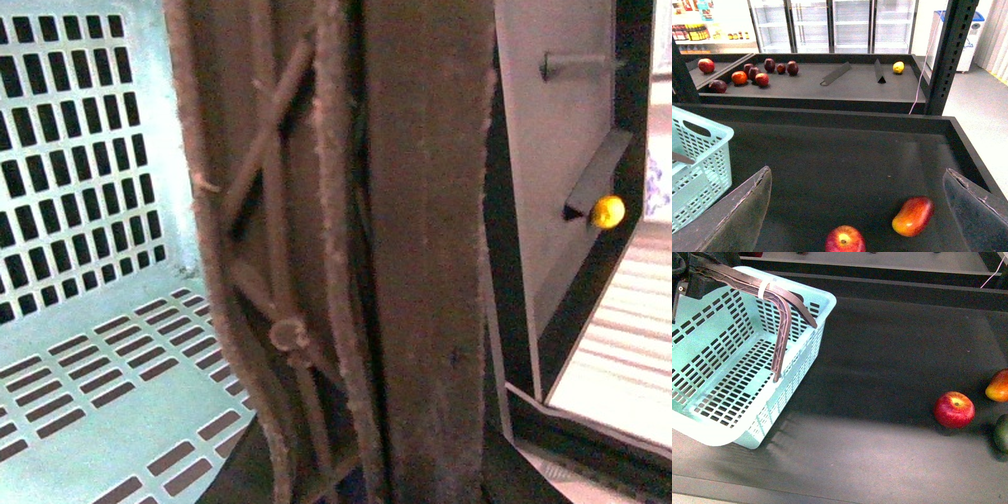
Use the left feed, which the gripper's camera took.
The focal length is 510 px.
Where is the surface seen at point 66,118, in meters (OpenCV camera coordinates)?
(-0.164, -0.081, 0.300)

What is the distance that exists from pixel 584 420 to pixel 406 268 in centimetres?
91.4

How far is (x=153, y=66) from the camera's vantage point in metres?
0.33

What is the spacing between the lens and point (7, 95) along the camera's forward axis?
274 mm

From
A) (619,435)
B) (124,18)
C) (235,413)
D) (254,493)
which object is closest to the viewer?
(254,493)

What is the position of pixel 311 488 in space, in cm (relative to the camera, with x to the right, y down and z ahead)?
(-0.4, 3.5, 7.3)

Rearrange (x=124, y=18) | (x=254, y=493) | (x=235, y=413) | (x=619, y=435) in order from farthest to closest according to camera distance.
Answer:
(x=619, y=435)
(x=124, y=18)
(x=235, y=413)
(x=254, y=493)

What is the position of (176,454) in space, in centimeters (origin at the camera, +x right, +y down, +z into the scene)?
(-8.0, 10.1, 24.5)

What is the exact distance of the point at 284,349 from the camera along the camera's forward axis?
0.07m

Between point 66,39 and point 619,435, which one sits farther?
point 619,435

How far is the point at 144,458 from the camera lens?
243 millimetres

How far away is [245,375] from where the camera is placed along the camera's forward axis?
6.9 centimetres

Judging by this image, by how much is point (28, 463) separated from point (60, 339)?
92 millimetres

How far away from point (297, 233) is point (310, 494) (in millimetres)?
38

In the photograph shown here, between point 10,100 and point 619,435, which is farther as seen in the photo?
point 619,435

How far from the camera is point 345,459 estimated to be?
0.07 meters

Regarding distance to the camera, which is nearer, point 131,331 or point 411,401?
point 411,401

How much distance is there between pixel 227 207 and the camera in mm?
71

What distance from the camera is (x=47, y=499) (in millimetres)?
225

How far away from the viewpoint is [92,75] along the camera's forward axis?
304 millimetres

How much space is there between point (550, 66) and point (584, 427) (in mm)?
612

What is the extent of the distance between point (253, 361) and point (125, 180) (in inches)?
11.94

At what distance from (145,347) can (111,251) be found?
0.249 ft
